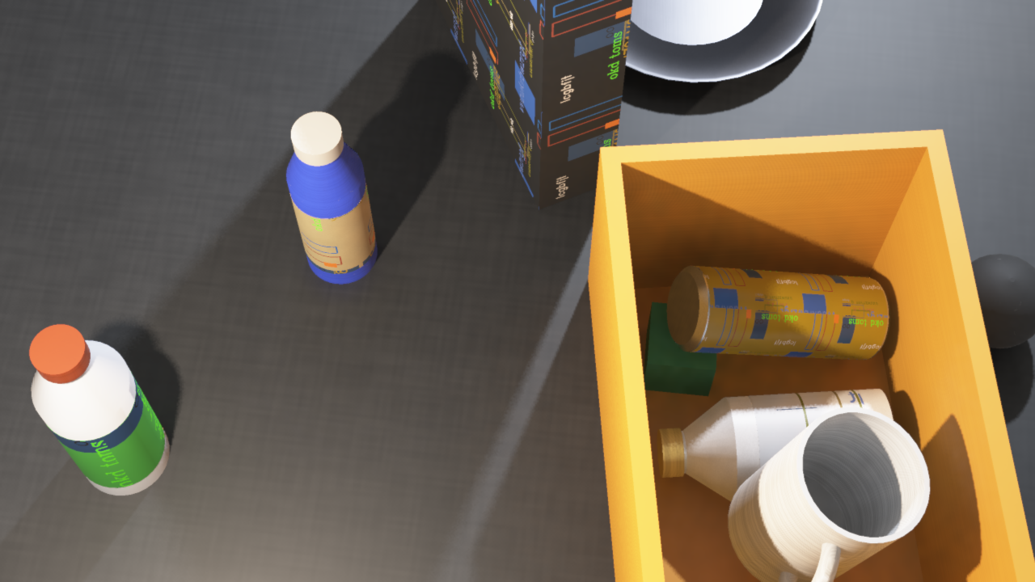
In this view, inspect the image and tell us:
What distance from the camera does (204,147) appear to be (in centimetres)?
109.6

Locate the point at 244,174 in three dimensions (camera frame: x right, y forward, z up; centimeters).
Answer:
(-19.1, 108.7, 8.2)

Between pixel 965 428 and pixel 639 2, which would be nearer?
pixel 965 428

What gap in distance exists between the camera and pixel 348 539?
3.185ft

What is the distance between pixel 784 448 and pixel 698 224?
17.5cm

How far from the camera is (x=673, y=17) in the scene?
1.141 meters

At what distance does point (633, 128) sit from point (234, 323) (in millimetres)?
311

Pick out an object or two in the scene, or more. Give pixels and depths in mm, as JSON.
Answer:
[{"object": "can", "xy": [777, 314], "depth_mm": 945}]

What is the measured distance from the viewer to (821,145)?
89.9 cm

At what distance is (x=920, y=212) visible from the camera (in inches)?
36.21

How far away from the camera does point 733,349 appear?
3.119 feet

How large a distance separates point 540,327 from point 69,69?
397 mm

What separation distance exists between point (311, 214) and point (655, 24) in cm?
32.3

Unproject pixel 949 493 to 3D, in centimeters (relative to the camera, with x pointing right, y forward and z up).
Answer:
(24.8, 89.2, -11.6)

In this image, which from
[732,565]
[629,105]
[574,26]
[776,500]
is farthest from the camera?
[629,105]

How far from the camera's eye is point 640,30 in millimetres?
1135

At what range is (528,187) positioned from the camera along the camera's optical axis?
107.9cm

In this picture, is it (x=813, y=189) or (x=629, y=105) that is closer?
(x=813, y=189)
